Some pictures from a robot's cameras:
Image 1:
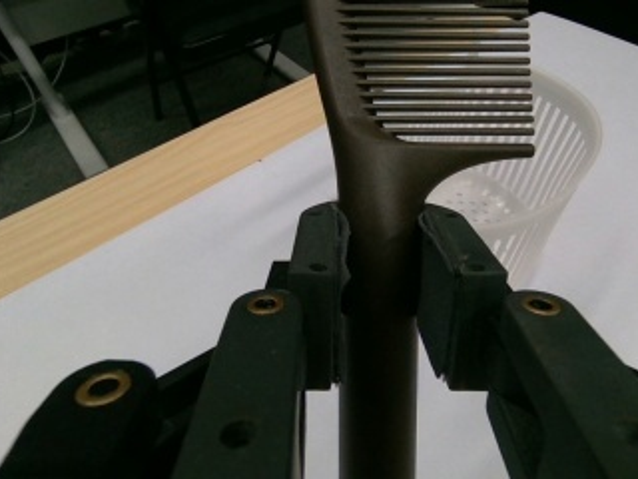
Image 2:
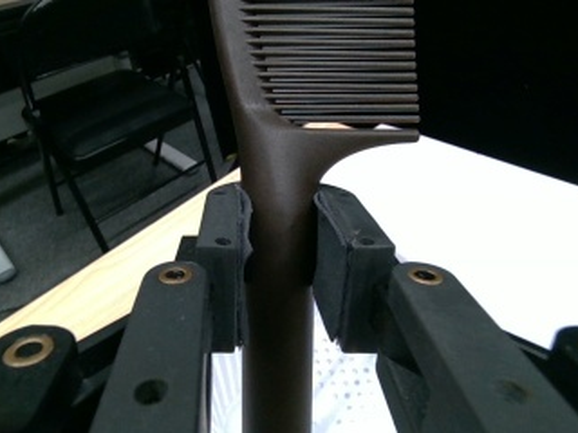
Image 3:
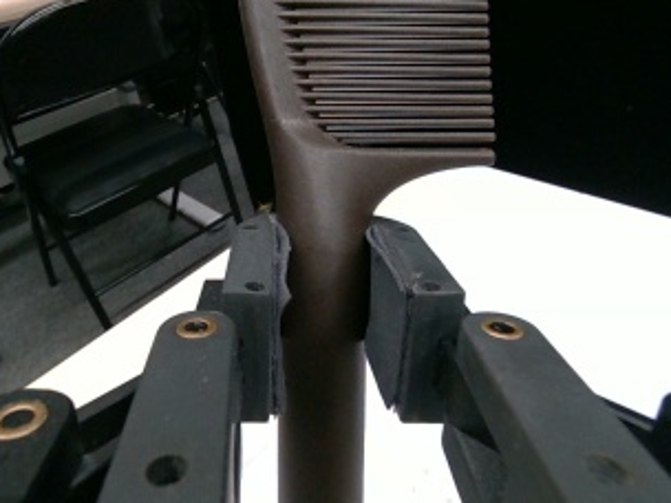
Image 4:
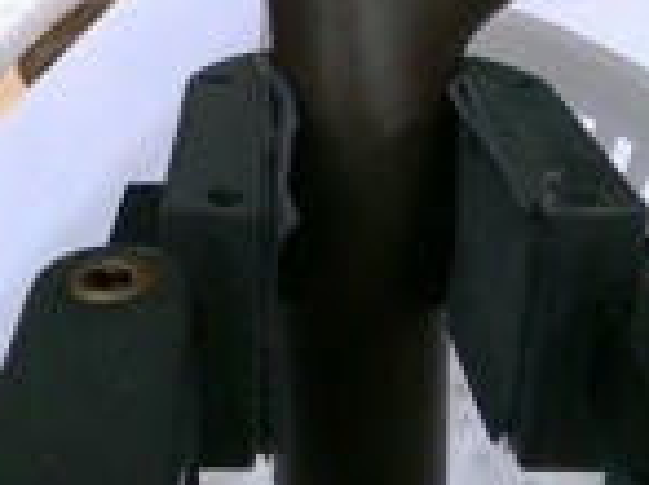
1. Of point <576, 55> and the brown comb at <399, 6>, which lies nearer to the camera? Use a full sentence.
Of point <576, 55> and the brown comb at <399, 6>, the shallower in depth is the brown comb at <399, 6>.
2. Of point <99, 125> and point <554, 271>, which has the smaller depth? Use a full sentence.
Of point <99, 125> and point <554, 271>, the one in front from the camera's view is point <554, 271>.
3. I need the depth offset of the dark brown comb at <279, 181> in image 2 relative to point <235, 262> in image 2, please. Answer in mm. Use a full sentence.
Relative to point <235, 262> in image 2, the dark brown comb at <279, 181> in image 2 is further back by 22 millimetres.
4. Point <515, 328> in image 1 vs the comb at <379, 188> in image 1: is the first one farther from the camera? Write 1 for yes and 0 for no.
0
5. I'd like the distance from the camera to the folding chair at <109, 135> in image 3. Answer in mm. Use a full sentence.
Measured from the camera, the folding chair at <109, 135> in image 3 is 1115 millimetres away.
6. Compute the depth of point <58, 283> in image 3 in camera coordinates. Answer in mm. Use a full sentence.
In camera coordinates, point <58, 283> in image 3 has a depth of 1355 millimetres.
